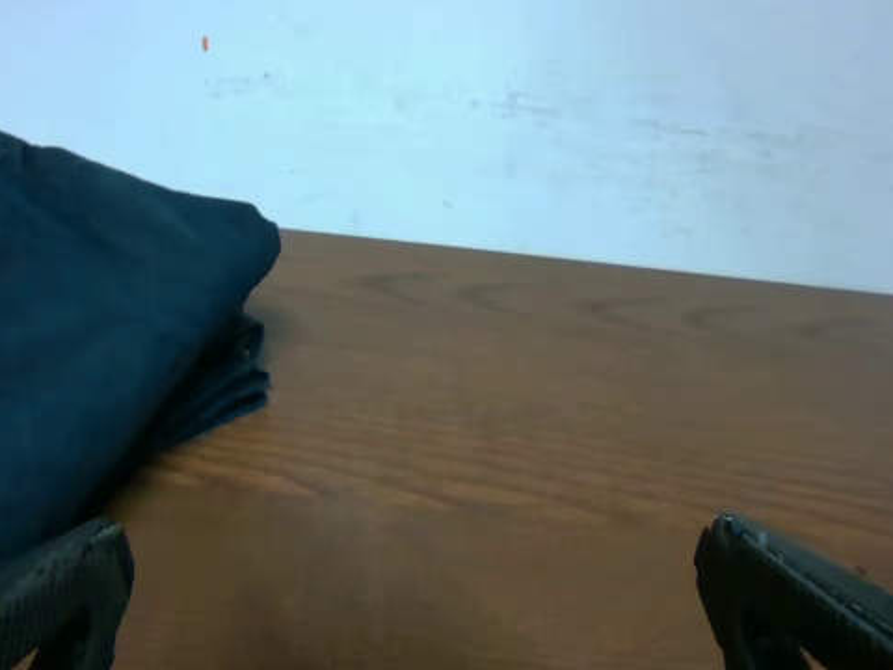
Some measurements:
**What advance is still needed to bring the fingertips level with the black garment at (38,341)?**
Roughly 16.9 centimeters.

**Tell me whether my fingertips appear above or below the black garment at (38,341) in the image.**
The fingertips appear below the black garment at (38,341) in the image.

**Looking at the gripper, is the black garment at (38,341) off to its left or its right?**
Left for the black garment at (38,341).

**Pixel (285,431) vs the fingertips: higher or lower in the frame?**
In the frame, pixel (285,431) appears higher than the fingertips.

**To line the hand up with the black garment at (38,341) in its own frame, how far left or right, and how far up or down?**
The gripper should go 17.0 centimeters left and 4.8 centimeters down.

